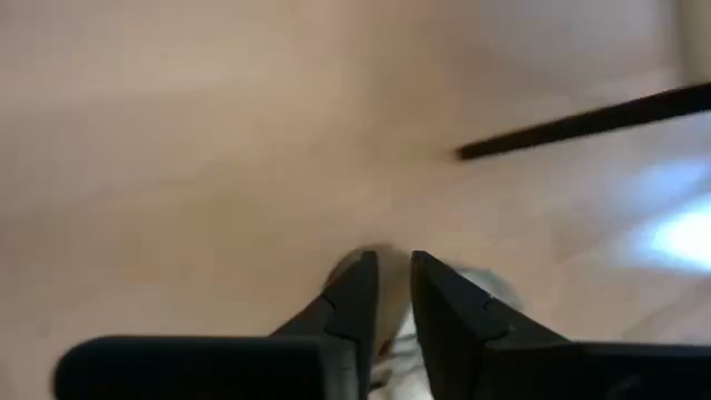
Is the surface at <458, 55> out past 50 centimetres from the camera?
Nope.
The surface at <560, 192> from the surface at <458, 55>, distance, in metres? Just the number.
0.152
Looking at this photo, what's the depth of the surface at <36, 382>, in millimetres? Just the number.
171
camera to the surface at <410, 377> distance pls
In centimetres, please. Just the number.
25.0
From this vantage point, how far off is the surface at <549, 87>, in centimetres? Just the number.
30.7
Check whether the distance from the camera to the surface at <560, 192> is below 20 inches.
Yep.
